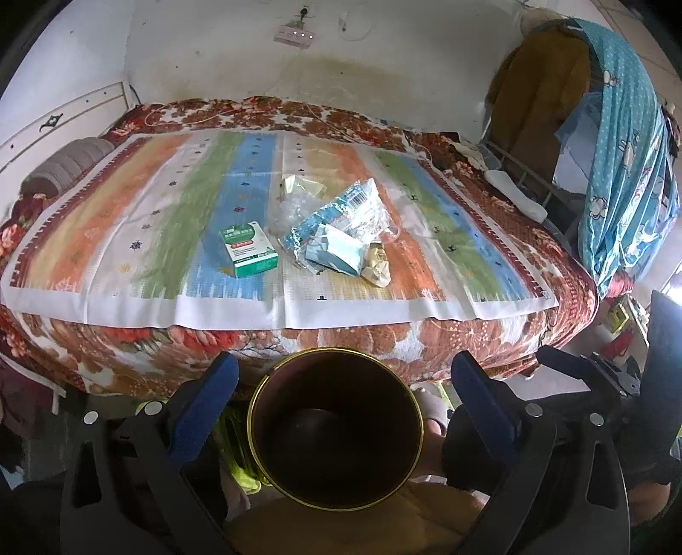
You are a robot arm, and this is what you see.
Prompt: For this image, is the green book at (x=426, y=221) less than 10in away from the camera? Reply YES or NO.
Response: I can't answer that: there isn't a green book in the photo.

Prompt: Depth to the spot at (x=200, y=270), please. (Unit: inches)
Response: The z-distance from the camera to the spot at (x=200, y=270) is 14.0in.

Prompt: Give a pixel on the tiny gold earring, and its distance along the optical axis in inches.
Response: I can't spot any tiny gold earring.

Prompt: Where in the image can you see the scrunched yellowish wrapper?
Response: (x=377, y=266)

Prompt: Give the pixel coordinates of the striped cloth.
Response: (x=127, y=238)

Prompt: Let me know the depth of the spot at (x=394, y=167). (Unit: inches)
Response: Looking through the camera, the spot at (x=394, y=167) is about 35.5in away.

Prompt: Can you estimate how far the spot at (x=542, y=197) is from the floral blanket at (x=489, y=346) (inches)?
Response: The Euclidean distance from the floral blanket at (x=489, y=346) to the spot at (x=542, y=197) measures 37.7in.

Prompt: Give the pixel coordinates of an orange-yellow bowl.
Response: I can't tell, because I don't see any orange-yellow bowl.

